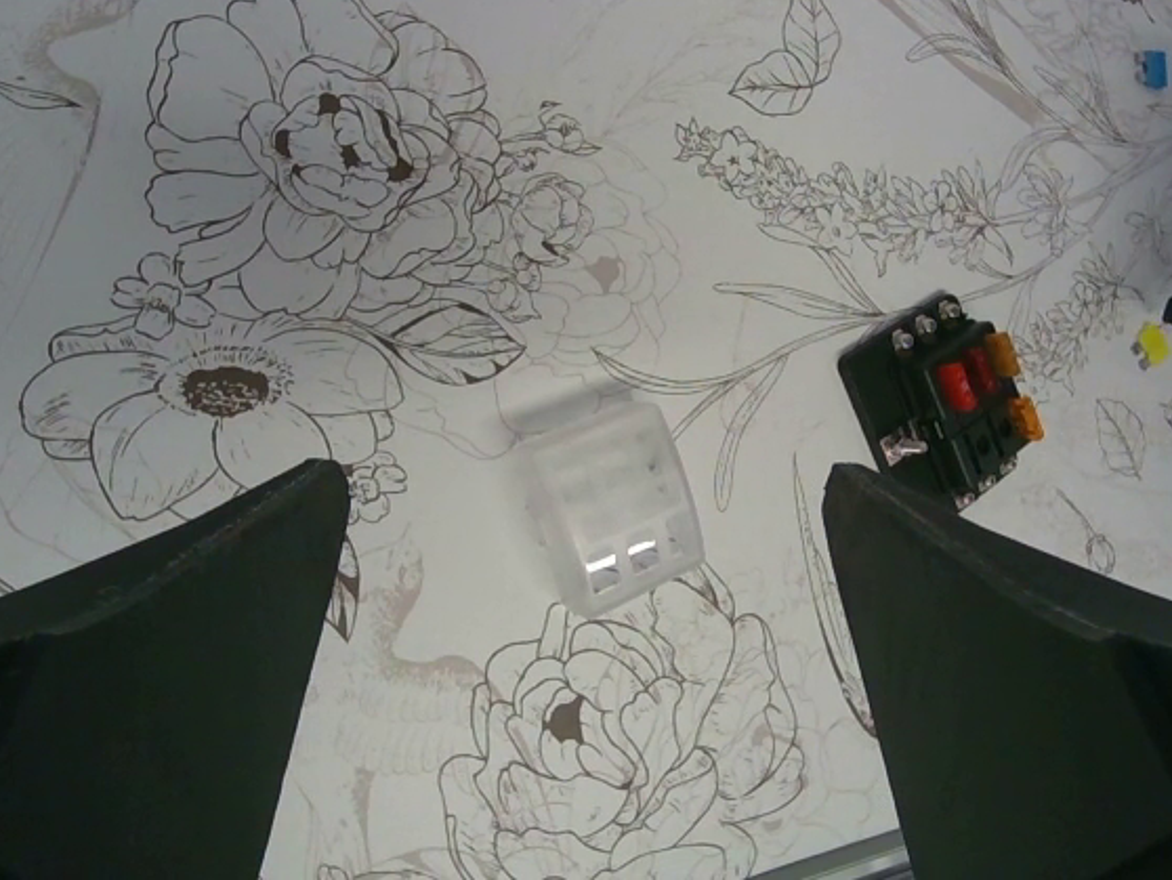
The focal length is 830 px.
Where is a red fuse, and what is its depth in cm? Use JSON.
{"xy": [954, 385], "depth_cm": 31.8}
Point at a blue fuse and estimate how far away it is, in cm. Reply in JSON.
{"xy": [1149, 61], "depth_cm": 42.1}
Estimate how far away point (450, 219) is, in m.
0.266
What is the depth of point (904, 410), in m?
0.334
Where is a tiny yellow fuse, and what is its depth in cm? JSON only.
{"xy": [1149, 345], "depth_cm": 41.4}
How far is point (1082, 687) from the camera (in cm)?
7.1
